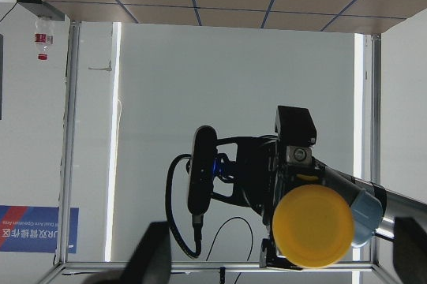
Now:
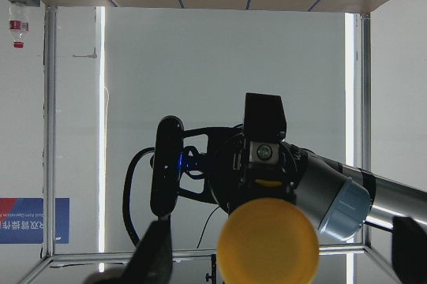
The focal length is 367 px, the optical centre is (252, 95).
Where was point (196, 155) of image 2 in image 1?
[227, 161]
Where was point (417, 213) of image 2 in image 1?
[425, 226]
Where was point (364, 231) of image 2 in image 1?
[372, 249]
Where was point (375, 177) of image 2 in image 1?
[386, 191]
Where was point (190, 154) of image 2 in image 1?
[222, 160]
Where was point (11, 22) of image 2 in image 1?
[37, 35]
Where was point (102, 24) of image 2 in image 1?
[118, 38]
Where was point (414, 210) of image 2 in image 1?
[423, 223]
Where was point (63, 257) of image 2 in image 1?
[75, 265]
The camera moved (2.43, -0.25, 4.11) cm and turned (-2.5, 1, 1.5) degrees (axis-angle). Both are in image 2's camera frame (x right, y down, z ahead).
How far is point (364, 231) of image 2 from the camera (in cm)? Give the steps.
Same point in image 1: (372, 249)
Lens distortion: small
With the camera's turn undone = (372, 249) rotated by (2.5, -1, -1.5) degrees = (367, 227)
Parallax in y = 227 − 231 = -4 px, too small to triangulate
Depth by eye ≈ 142.9 cm
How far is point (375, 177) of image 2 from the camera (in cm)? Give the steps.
Same point in image 1: (386, 191)
Lens distortion: small
With the camera's turn undone = (386, 191) rotated by (2.5, -1, -1.5) degrees = (380, 170)
Parallax in y = 170 − 177 = -7 px, too small to triangulate
Depth by eye ≈ 59.0 cm
